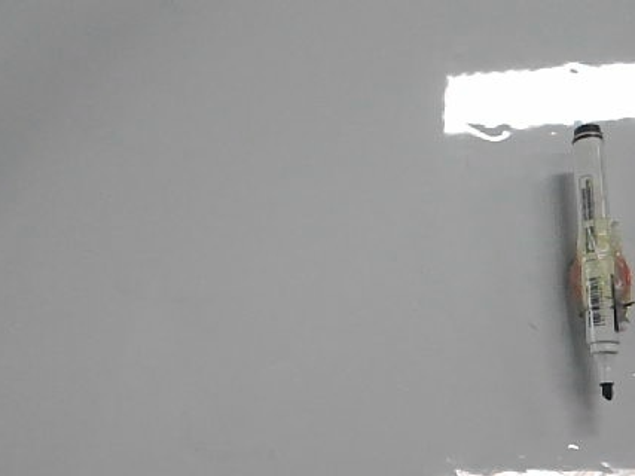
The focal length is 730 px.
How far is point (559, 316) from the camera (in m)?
0.363
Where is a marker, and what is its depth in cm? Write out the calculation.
Position in the image: (603, 275)
Edges: (574, 134), (617, 354)
Apparent size = √((617 - 574)² + (354 - 134)²) = 224 px
True size ≈ 11.4 cm
Depth = focal length · true size / apparent size = 730 · 11.4 / 224 = 37.2 cm
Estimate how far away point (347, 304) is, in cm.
36.4
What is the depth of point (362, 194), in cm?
38.2
